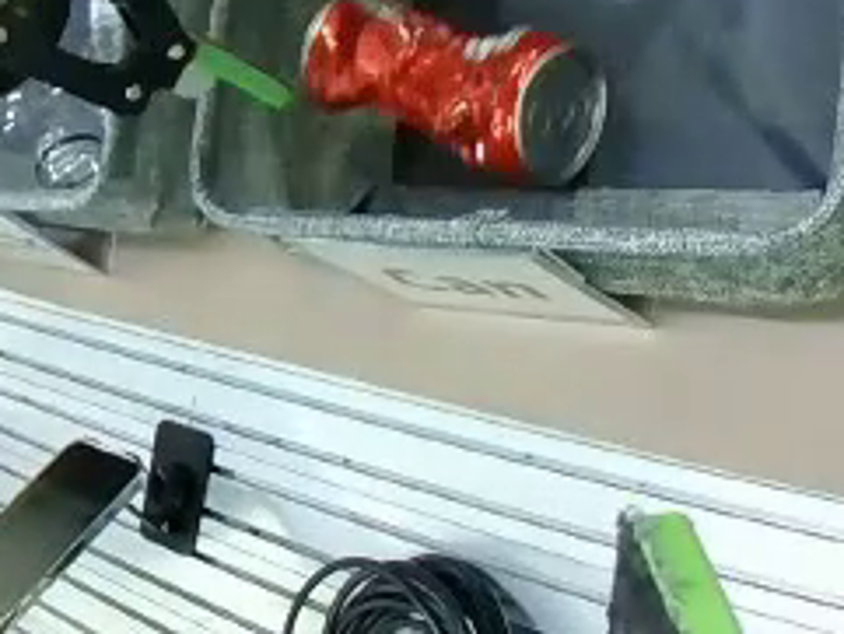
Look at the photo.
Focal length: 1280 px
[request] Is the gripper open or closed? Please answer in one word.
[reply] Open
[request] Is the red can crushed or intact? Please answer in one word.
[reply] Crushed
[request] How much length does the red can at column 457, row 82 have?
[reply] 4.7 in
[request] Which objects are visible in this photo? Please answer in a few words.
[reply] Red can, fabric bins, label card, coiled black cable, phone-like device, small black object, gripper parts, clear plastic item
